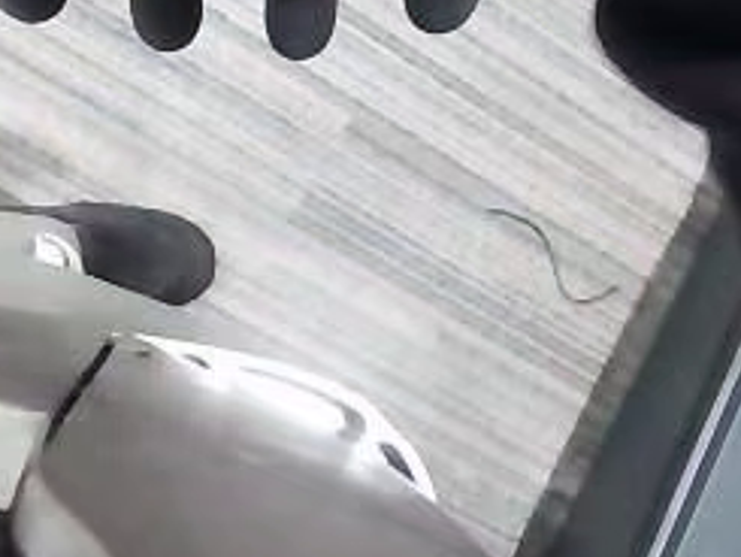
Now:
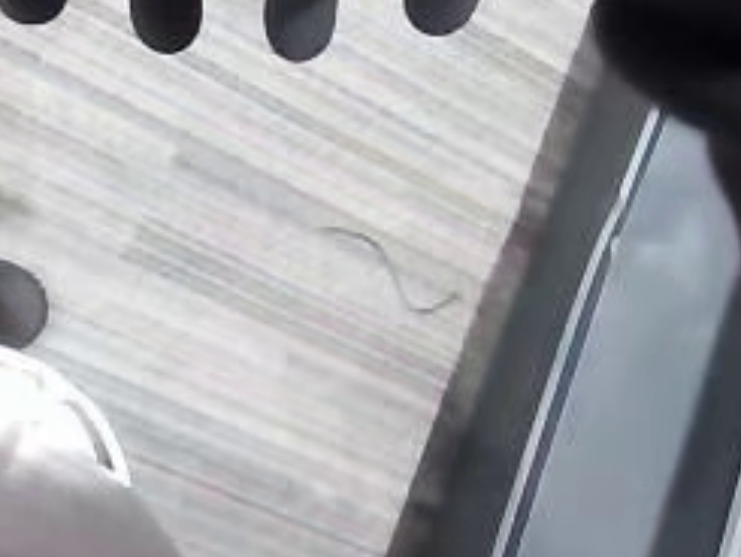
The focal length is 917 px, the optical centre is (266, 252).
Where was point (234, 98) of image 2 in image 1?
[410, 71]
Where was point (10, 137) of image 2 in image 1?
[194, 94]
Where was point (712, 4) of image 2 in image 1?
on the gripper
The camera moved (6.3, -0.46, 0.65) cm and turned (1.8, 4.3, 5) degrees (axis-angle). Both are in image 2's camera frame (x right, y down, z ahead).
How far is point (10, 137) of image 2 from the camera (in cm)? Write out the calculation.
Same point in image 1: (194, 94)
Lens distortion: small
Corrected for the turn = (194, 94) rotated by (-1.8, -4.3, -5) degrees = (112, 132)
Shift in x = 112 − 10 = 102 px
Pixels from centre = 112 − 266 = -154 px
Depth = (focal length × move right − pixels from centre × move ahead) / shift = (917 × 6.3 − (-154) × 0.65) / 102 = (5777.1 − (-100.1)) / 102 = 5877.2 / 102 = 57.6 cm
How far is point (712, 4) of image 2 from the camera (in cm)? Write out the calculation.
Same point in image 1: it moves with the camera, so can't triangulate
Depth ≈ 6.2 cm
